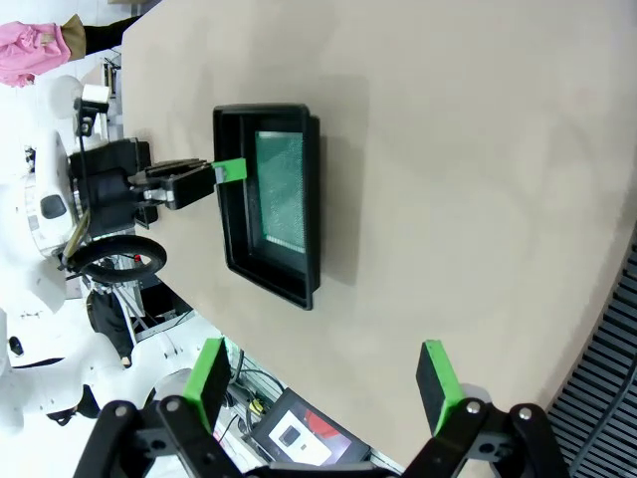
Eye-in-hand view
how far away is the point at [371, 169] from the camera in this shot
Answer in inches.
11.6 inches.
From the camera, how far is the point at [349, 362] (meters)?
0.383 meters.
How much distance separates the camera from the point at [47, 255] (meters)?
0.281 meters.
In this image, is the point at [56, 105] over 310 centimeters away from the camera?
No.
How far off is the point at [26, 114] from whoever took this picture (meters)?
2.045 meters.
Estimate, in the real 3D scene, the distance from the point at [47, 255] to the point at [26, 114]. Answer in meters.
2.979 meters.
